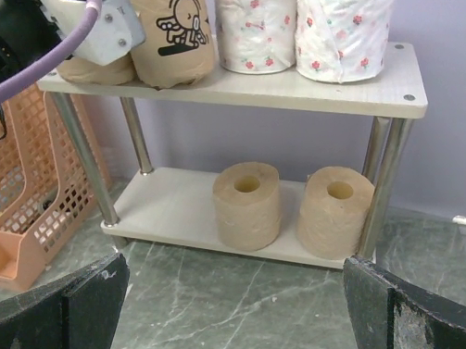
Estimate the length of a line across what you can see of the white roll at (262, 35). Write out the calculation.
Real span ~ 9.4 cm
Edge pixels: (218, 35), (294, 35)
Apparent span = 294 - 218 = 76 px
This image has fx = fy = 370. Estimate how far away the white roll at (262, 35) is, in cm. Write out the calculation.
Distance = focal length * real span / apparent span = 370 * 9.4 / 76 = 45.8 cm
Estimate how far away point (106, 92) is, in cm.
46.9
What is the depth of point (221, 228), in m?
0.617
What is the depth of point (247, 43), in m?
0.437
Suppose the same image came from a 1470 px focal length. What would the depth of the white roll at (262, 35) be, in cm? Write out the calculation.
Distance = focal length * real span / apparent span = 1470 * 9.4 / 76 = 181.8 cm
